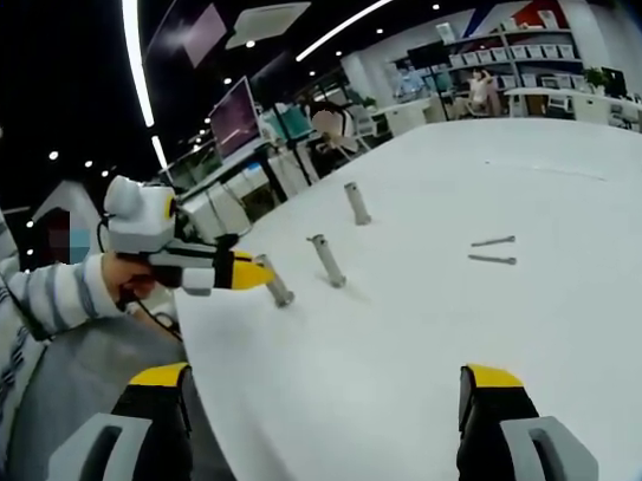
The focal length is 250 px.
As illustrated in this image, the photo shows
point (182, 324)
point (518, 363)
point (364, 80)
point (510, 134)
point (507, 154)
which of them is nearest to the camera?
point (518, 363)

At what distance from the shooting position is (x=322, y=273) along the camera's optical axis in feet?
1.024

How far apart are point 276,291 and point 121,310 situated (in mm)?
186

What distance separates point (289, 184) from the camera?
219.2 cm

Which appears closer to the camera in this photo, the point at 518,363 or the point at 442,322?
the point at 518,363

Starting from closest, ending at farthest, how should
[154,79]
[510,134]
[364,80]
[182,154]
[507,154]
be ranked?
[507,154]
[510,134]
[154,79]
[182,154]
[364,80]

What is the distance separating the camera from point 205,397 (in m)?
0.197

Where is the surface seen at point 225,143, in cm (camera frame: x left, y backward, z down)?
(37.3, -88.6, -38.7)

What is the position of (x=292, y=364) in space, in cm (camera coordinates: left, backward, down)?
(2.5, -20.3, 11.0)

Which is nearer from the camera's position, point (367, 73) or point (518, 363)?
point (518, 363)

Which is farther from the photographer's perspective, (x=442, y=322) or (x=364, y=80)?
(x=364, y=80)

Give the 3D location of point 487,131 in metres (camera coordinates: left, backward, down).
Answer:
(-0.512, -0.597, -0.347)

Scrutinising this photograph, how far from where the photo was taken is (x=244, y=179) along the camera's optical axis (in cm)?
199.8

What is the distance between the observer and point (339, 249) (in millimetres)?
348

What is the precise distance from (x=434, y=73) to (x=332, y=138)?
219.6cm

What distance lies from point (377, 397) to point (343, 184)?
0.532 m

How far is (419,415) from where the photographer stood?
0.122 metres

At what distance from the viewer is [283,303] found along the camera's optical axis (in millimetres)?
289

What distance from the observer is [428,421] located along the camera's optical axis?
4.54 inches

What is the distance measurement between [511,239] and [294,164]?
207.8cm

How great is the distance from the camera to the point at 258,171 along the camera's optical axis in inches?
79.90

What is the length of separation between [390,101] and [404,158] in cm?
530.7

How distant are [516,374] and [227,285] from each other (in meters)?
0.257
